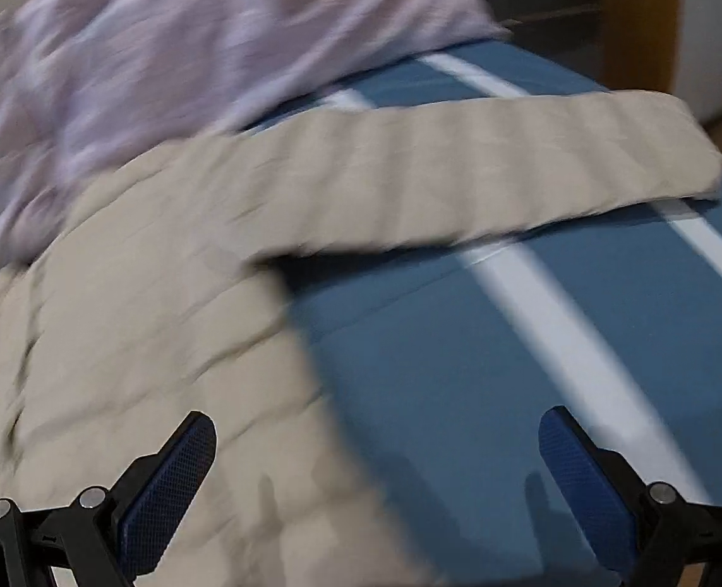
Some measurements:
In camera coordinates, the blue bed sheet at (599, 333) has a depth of 168mm.
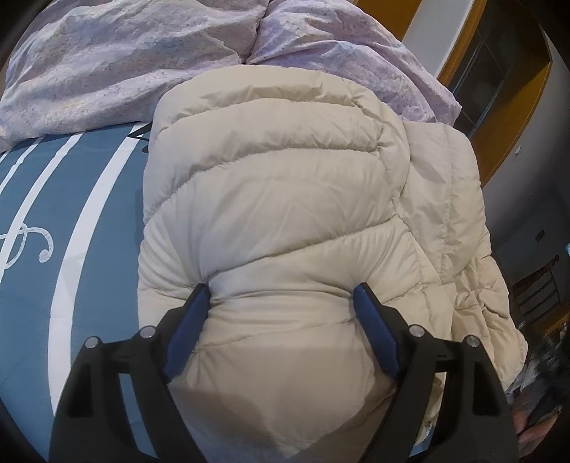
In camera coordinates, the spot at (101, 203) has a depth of 171mm.
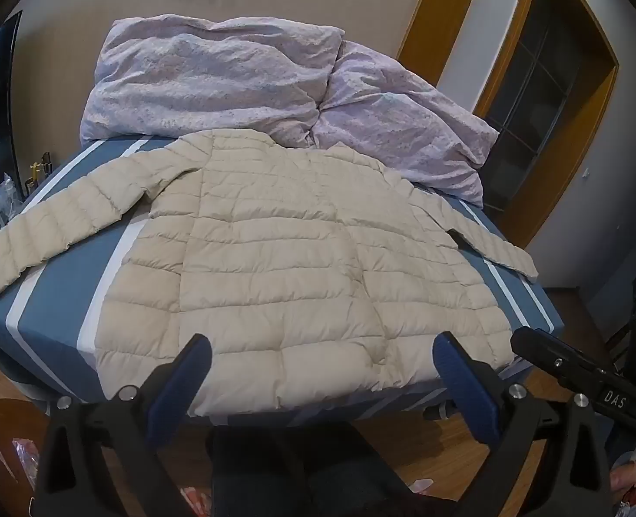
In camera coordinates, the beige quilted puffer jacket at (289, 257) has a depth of 302mm.
